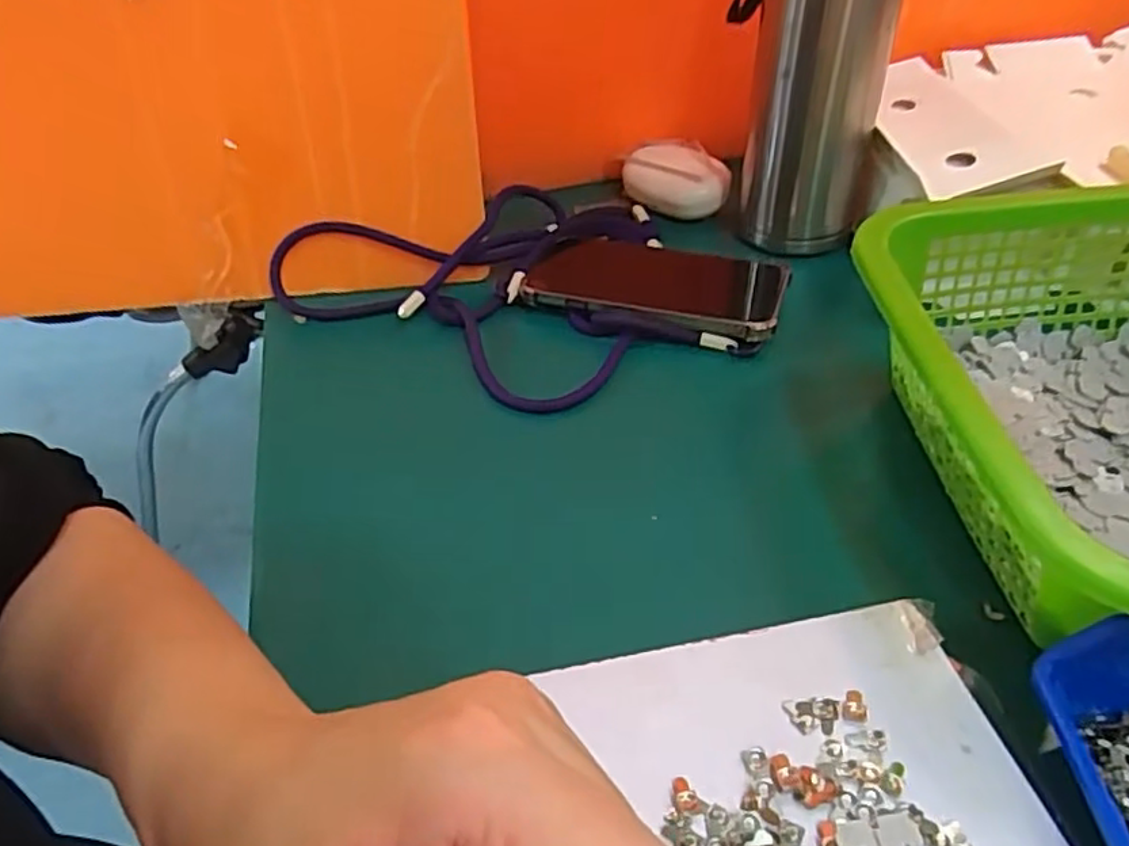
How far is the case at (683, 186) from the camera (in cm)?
59.6
